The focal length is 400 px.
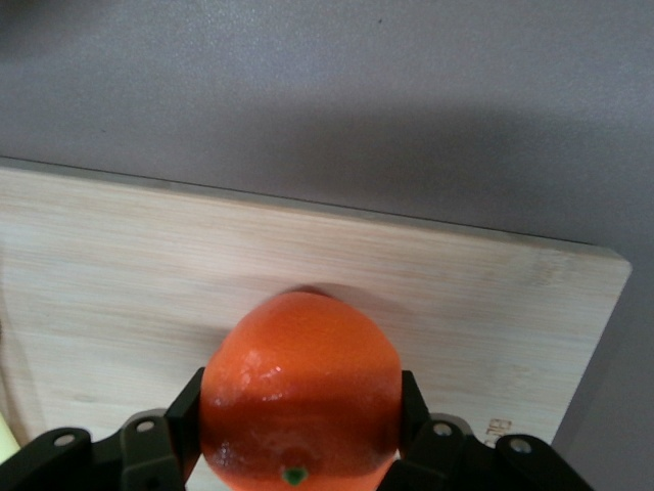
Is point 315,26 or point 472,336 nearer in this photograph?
point 315,26

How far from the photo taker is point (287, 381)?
11.8 centimetres

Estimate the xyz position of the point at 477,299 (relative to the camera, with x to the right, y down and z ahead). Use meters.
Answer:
(0.060, 0.020, 0.160)

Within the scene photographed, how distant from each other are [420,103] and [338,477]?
0.130 m

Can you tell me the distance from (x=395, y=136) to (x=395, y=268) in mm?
51

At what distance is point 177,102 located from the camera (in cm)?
15.0

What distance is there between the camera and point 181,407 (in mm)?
124

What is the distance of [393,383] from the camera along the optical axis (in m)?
0.130

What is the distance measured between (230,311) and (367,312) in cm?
5.8

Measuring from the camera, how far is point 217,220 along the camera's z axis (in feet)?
0.501

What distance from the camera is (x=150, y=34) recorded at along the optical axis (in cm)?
14.2

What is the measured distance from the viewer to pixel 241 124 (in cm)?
15.2

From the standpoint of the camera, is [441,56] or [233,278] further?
[233,278]

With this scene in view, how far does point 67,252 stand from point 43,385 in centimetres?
7.5

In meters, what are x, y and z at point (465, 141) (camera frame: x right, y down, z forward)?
(0.052, -0.041, 0.151)

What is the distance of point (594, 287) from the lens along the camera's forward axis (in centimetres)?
15.6

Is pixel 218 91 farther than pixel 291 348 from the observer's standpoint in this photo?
Yes

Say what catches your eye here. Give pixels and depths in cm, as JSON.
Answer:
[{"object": "board", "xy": [124, 276], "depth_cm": 16.3}]
